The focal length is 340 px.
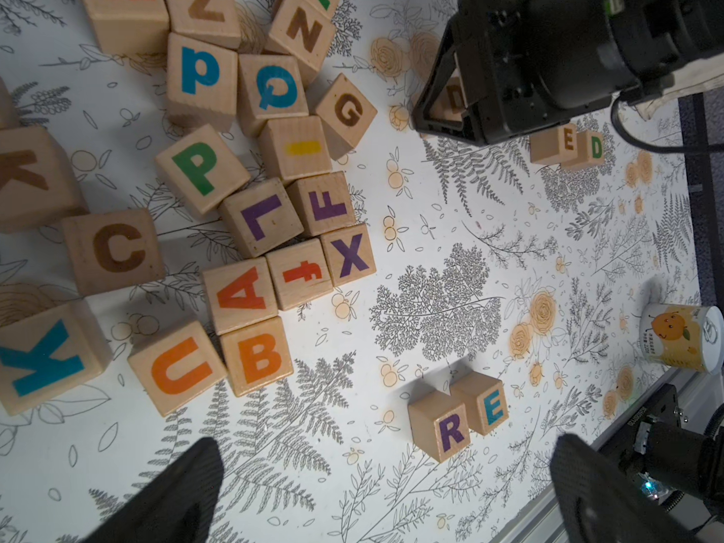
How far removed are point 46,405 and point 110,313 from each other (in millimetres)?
43

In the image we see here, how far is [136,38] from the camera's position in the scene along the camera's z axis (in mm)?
162

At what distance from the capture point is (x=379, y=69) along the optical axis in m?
0.241

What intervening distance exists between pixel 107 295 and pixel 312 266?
0.317 feet

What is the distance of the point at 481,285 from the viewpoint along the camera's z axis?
0.290 metres

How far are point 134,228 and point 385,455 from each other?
20.2 centimetres

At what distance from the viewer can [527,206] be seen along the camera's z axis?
319 mm

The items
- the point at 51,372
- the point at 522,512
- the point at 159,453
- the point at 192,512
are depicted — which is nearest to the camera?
the point at 192,512

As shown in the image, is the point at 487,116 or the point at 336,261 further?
the point at 336,261

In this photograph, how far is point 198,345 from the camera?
0.163 meters

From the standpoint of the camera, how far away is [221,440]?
0.643 ft

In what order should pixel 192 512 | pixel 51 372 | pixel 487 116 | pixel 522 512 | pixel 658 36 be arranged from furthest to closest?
pixel 522 512 → pixel 487 116 → pixel 51 372 → pixel 658 36 → pixel 192 512

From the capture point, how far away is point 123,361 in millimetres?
175

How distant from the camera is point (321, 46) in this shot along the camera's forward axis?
0.620 ft

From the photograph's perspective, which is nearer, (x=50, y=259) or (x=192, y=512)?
(x=192, y=512)

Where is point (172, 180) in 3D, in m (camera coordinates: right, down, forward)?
(-0.085, -0.039, 0.159)

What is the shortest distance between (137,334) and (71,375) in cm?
3.6

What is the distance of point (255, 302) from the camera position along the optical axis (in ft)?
0.571

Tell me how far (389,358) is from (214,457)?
0.159 meters

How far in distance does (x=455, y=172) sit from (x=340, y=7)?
0.456 ft

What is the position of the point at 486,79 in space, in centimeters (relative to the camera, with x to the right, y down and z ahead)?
(6.0, -8.5, 15.6)

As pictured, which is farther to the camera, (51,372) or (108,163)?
(108,163)

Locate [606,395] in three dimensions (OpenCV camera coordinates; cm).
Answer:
(28.4, 13.4, 38.4)
